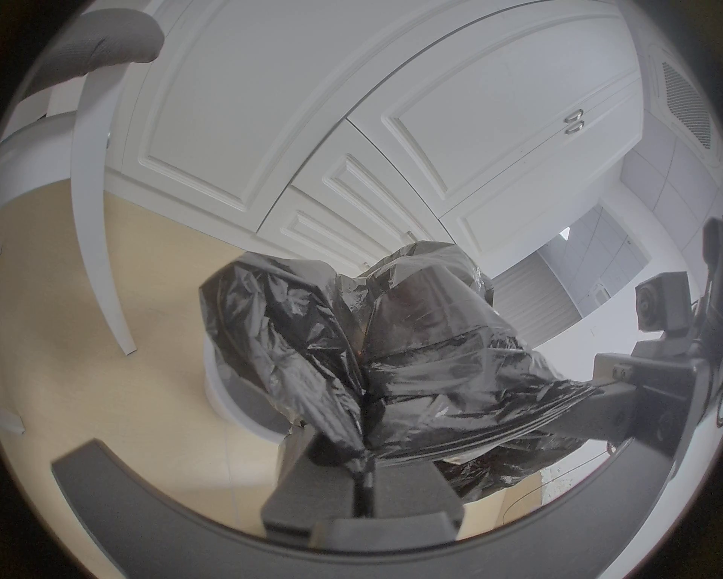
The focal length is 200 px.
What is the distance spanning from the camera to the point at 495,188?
1.611 feet

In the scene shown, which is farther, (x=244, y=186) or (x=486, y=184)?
(x=486, y=184)

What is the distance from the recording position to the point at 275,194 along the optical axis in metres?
0.41

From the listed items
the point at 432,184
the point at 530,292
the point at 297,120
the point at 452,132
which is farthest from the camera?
the point at 530,292

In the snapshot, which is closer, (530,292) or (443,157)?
(443,157)

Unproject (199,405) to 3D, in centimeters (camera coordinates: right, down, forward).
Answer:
(-29.7, 21.2, 26.1)

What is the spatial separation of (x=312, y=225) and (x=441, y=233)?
408 millimetres

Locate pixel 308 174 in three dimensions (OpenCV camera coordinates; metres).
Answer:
(-0.112, -0.251, 0.381)

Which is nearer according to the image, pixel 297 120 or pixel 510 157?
pixel 297 120

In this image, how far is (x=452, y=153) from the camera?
0.39 meters

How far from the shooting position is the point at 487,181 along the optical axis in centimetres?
46.9

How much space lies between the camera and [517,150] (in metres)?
0.38

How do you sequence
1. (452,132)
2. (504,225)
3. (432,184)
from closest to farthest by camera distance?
(452,132), (432,184), (504,225)

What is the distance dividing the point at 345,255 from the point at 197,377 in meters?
0.51

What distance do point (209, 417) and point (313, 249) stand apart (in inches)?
19.35

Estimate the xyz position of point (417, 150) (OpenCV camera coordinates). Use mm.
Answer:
(132, -321, 381)

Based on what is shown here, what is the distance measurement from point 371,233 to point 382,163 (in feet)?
0.67

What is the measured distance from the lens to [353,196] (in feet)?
1.48

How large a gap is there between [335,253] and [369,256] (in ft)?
0.39

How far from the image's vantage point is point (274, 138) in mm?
307

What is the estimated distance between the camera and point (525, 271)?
4294 mm

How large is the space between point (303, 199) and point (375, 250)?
0.932 ft

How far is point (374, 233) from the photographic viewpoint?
1.829 feet
